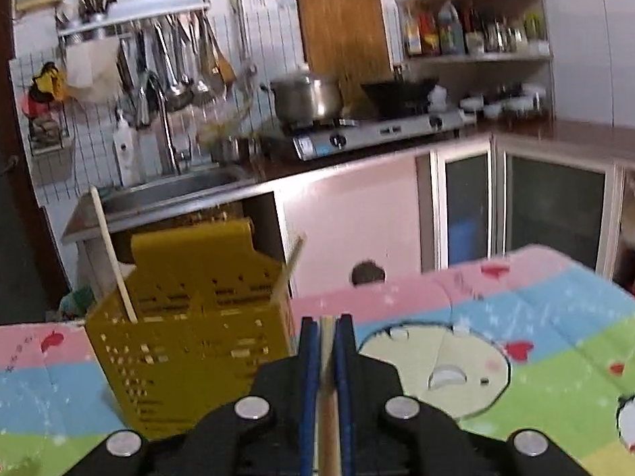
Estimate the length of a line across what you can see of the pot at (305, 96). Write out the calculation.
True size ≈ 22.9 cm
Edge pixels: (274, 104), (339, 90)
Apparent size = sqrt((339 - 274)^2 + (104 - 90)^2) = 66 px
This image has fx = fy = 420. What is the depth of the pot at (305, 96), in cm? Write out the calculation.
Distance from the camera = focal length * true size / apparent size = 420 * 22.9 / 66 = 145.7 cm
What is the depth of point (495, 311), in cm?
41.0
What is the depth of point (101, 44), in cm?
121.3
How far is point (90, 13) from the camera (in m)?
1.207
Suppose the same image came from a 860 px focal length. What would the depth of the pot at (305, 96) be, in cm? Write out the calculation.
Distance from the camera = focal length * true size / apparent size = 860 * 22.9 / 66 = 298.4 cm
